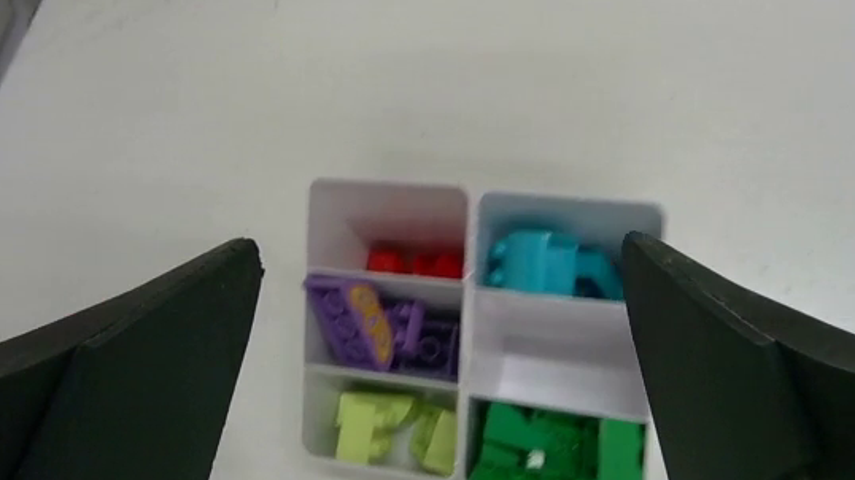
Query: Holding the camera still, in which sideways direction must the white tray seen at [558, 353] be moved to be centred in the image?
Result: left
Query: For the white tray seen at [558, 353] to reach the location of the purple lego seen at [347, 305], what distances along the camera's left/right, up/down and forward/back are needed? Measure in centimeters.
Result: left 12.5 cm, up 4.6 cm and back 6.9 cm
